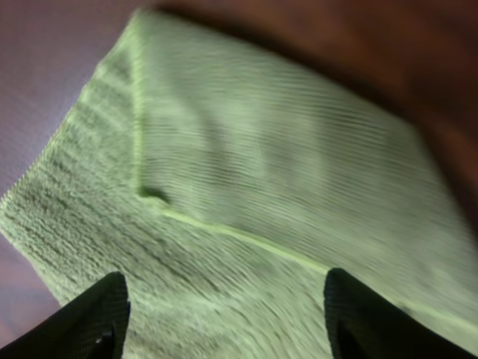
the cloth at (224,179) less than 16 centimeters from the end effector fingertips Answer: Yes.
